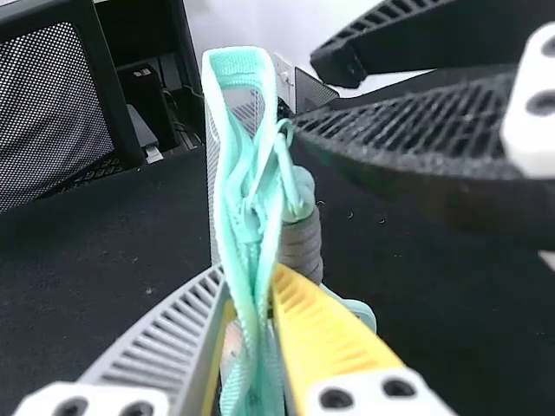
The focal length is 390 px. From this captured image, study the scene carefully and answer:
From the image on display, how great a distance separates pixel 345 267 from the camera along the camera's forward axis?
1.019 ft

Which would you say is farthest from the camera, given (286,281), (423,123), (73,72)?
(73,72)

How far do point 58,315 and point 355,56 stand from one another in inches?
11.71

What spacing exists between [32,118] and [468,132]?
2.189 feet

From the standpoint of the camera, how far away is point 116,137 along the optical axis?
686 mm

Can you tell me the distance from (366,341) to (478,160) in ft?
0.15

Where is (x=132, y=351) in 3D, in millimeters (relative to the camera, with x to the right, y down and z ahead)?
(-30, 33, 87)

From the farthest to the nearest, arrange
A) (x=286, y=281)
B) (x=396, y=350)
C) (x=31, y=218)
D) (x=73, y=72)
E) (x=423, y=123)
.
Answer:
1. (x=73, y=72)
2. (x=31, y=218)
3. (x=396, y=350)
4. (x=286, y=281)
5. (x=423, y=123)

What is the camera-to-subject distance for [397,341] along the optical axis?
267 millimetres

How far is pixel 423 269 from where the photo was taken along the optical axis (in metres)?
0.30

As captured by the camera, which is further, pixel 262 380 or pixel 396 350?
pixel 396 350

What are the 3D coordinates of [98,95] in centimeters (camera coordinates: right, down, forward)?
(-27.0, -17.0, 62.9)

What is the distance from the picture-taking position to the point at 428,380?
24.8 centimetres

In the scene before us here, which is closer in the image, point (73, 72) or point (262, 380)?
point (262, 380)

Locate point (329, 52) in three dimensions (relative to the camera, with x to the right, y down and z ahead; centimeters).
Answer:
(1.8, -4.6, 12.0)

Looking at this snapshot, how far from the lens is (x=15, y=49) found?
52.6cm

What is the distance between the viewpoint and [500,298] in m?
0.28

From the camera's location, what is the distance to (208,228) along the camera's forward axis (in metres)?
0.35

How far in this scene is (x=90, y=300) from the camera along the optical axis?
31.4cm

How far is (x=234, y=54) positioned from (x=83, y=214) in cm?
30.4

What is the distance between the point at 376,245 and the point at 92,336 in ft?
0.75

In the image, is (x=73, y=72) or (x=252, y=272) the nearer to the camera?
(x=252, y=272)
